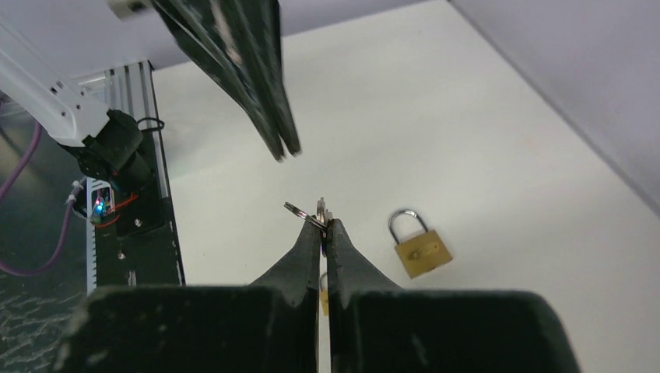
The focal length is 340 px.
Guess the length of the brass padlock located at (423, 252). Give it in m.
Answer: ~0.102 m
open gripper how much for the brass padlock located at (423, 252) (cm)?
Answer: ~6.3 cm
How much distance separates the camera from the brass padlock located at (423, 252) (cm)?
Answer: ~47.8 cm
